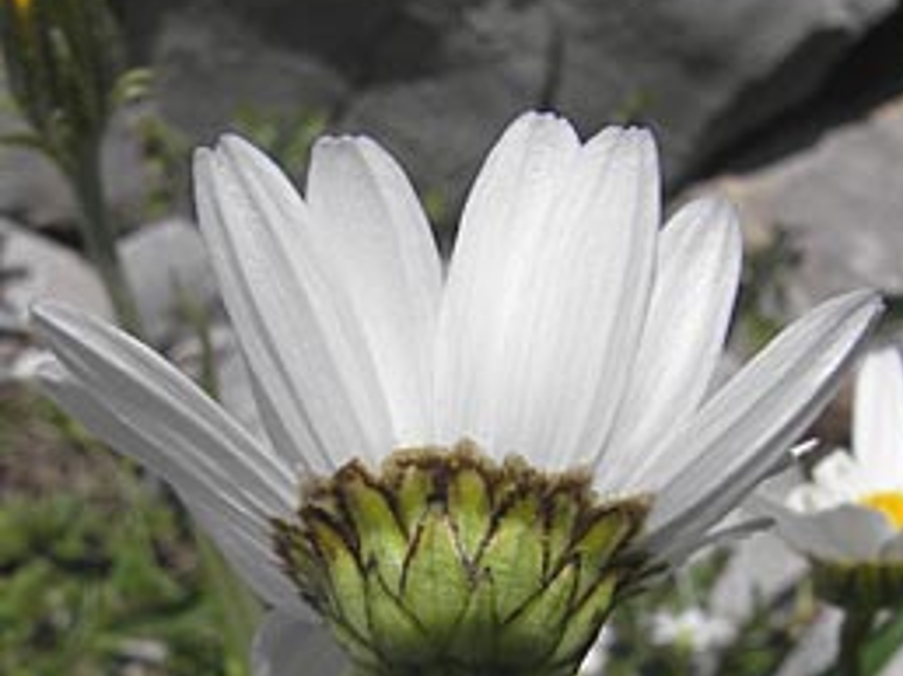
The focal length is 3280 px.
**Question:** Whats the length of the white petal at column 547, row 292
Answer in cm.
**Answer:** Looks like 1.8 cm.

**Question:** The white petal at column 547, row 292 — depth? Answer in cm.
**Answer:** About 18.1 cm from the camera.

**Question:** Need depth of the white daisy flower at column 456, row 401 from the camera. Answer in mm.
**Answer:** Looks like 182 mm.

